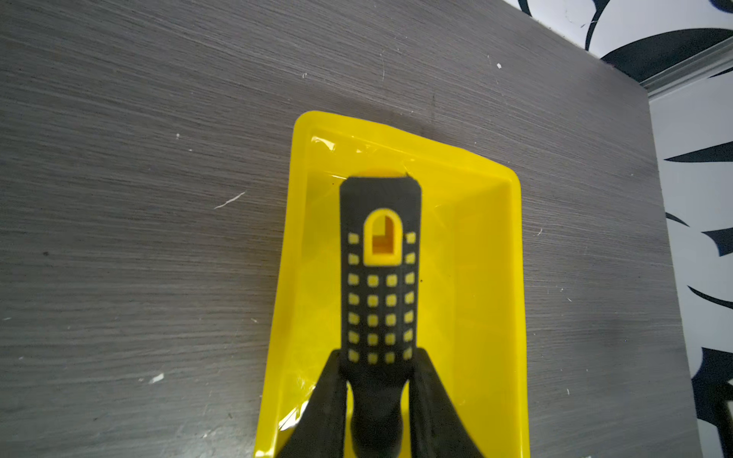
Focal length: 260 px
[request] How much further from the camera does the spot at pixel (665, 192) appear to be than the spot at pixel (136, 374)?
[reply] 33 cm
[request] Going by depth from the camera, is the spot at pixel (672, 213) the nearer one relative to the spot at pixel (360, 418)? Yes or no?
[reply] No
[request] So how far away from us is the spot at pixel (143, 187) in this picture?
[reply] 18 cm
